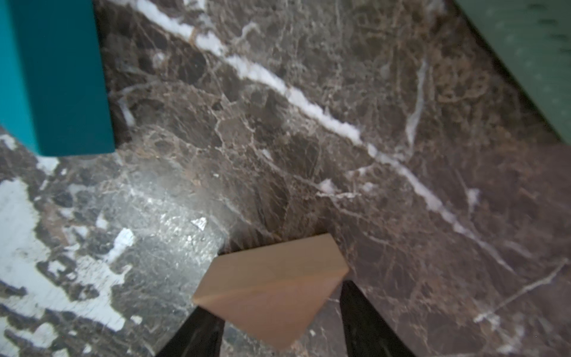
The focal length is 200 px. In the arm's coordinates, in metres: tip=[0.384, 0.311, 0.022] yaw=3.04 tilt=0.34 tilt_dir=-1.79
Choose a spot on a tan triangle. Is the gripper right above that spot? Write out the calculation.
Tan triangle: pixel (271, 287)
Where the gripper would land: (283, 280)
Gap right in the picture ≈ -0.006 m
Gap up in the picture ≈ 0.016 m (measured parallel to the ground, though from here the point appears below the landing spot)
Picture right, in the arm's axes = (cos(yaw), sin(yaw)) = (cos(3.04), sin(3.04)) = (-0.995, 0.101)
Picture up, in the arm's axes = (-sin(yaw), cos(yaw)) = (-0.101, -0.995)
Move = gap right × picture right + gap up × picture up = -0.006 × (-0.995, 0.101) + 0.016 × (-0.101, -0.995) = (0.004, -0.017) m
Goal = tip + move = (0.384, 0.311) + (0.004, -0.017) = (0.388, 0.294) m
Distance to move = √(0.004² + (-0.017)²) = 0.017 m
Lined up (within 0.02 m)? 0.017 < 0.02, so yes
